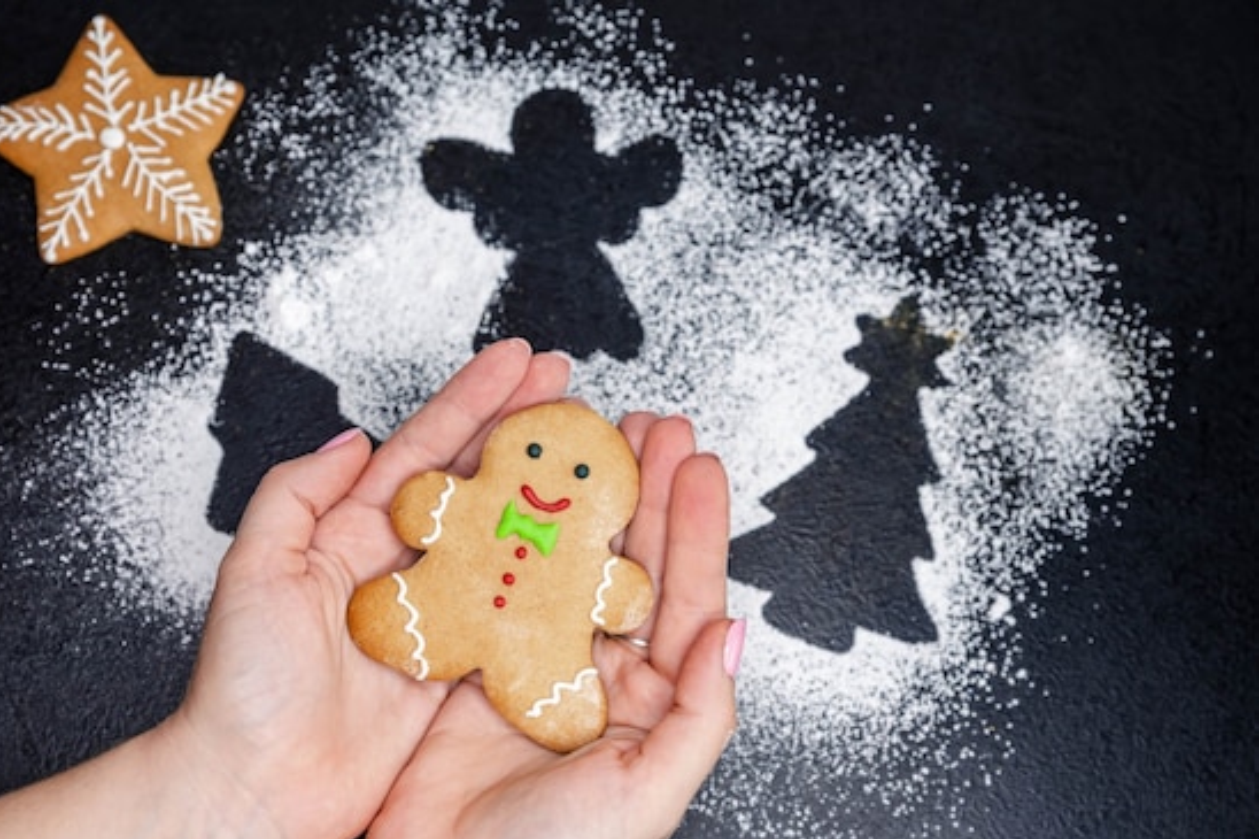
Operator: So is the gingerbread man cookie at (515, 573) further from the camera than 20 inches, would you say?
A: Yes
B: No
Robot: A
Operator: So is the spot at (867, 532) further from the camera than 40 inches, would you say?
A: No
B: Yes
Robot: A
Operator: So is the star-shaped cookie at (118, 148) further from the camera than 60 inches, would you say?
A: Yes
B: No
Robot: B
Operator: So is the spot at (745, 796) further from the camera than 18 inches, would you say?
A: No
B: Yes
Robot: B
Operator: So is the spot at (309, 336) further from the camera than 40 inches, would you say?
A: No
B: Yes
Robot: A
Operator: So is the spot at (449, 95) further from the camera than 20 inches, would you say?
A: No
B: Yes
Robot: B
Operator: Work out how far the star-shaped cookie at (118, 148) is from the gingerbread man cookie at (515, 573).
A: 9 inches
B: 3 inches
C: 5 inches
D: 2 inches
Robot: A
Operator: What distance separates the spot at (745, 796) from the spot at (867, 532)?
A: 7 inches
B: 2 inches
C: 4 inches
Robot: C
